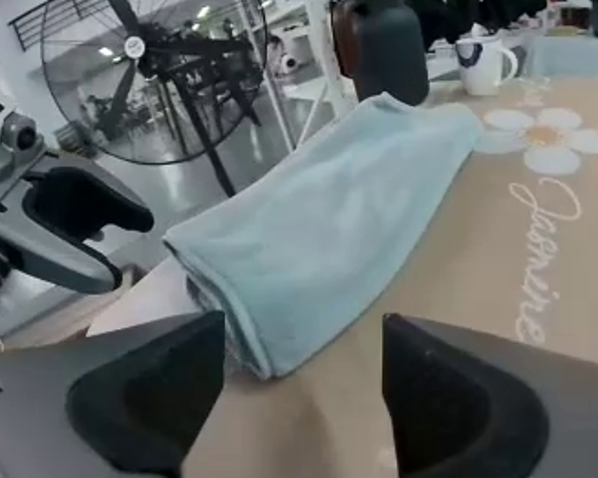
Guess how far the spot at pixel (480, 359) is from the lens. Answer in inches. Depth: 2.3 inches.
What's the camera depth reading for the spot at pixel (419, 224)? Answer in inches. It's about 8.7 inches away.
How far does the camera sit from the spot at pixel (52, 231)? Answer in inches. The spot at pixel (52, 231) sits about 5.9 inches away.
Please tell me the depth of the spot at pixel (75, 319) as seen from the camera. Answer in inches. The spot at pixel (75, 319) sits about 45.0 inches away.
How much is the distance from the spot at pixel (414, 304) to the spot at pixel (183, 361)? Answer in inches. It's about 5.9 inches.
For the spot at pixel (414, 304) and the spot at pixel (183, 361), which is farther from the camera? The spot at pixel (414, 304) is further.
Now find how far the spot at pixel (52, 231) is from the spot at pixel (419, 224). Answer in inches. Straight line: 10.8 inches.
